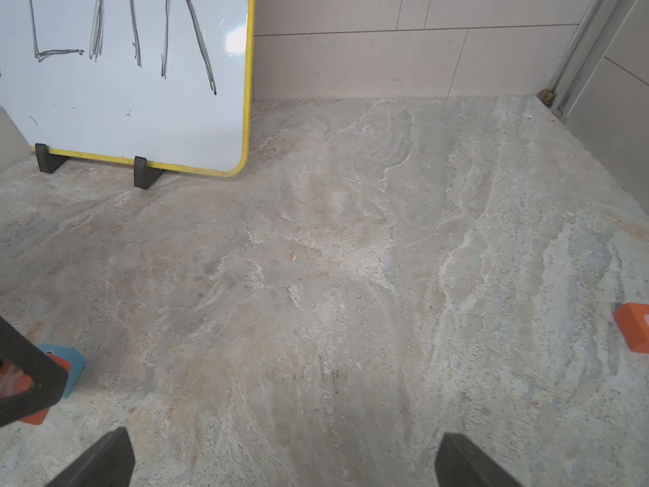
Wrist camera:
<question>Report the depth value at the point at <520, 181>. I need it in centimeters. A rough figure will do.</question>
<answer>39</answer>
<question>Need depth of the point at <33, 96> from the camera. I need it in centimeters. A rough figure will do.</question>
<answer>34</answer>
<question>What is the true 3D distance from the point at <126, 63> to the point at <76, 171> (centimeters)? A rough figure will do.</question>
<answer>15</answer>
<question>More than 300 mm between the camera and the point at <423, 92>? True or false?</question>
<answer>True</answer>
